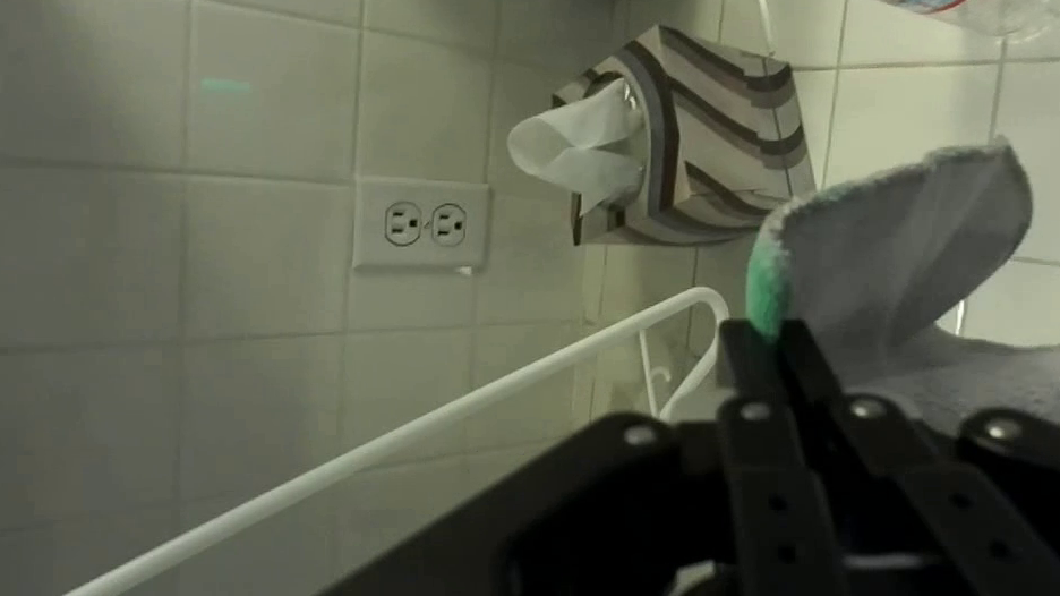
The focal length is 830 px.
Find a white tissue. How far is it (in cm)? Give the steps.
Position in the image: (556, 138)
Edge pixels: (562, 105), (602, 200)
Size in the image = √((602 - 562)² + (200 - 105)²) = 103 px
Actual size ≈ 6.5 cm
Distance from the camera = focal length · actual size / size in the image = 830 · 6.5 / 103 = 52.4 cm
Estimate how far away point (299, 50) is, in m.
0.58
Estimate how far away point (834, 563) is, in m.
0.09
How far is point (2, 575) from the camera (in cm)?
50.9
